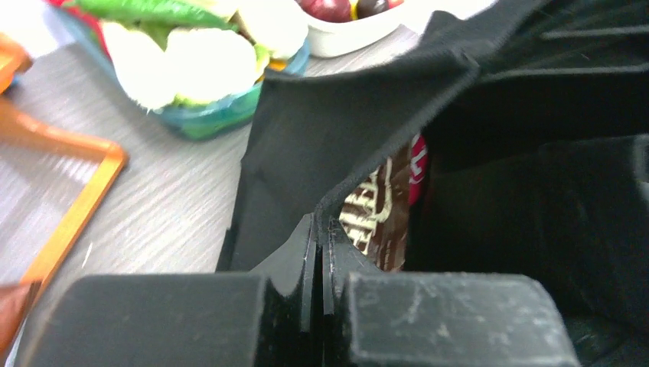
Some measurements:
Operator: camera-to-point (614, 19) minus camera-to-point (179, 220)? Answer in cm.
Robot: -25.8 centimeters.
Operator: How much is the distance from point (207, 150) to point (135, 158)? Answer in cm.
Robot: 9.0 centimeters.
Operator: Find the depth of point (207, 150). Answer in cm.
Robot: 44.4 centimeters.
